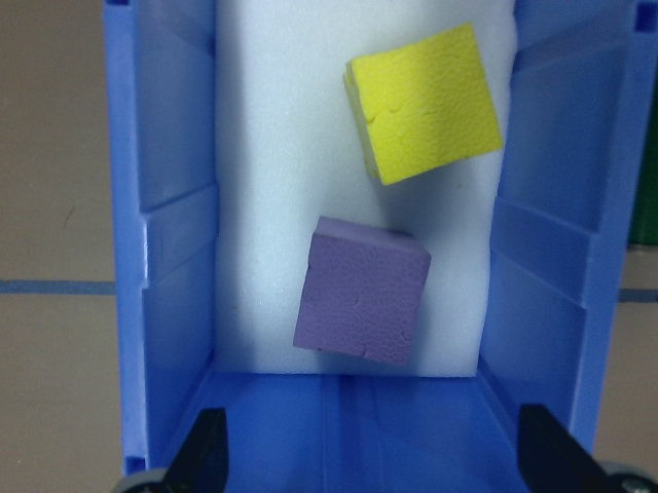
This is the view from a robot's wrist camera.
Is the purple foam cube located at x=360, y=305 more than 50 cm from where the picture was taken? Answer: no
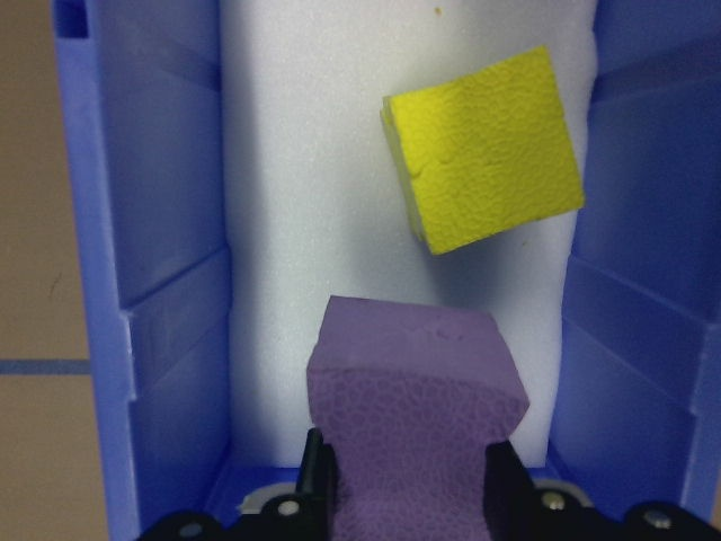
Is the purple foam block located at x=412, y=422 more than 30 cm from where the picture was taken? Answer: no
